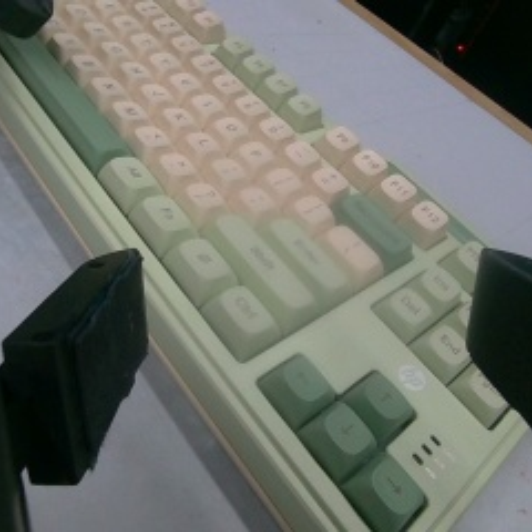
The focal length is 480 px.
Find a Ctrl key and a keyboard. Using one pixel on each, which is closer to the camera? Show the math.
Ctrl key: pixel (240, 318), depth ≈ 15.3 cm
Keyboard: pixel (311, 258), depth ≈ 18.0 cm
Depths: 15.3 < 18.0
Answer: Ctrl key
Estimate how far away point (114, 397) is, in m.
0.08
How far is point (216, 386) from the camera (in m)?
0.14
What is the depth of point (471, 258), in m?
0.20
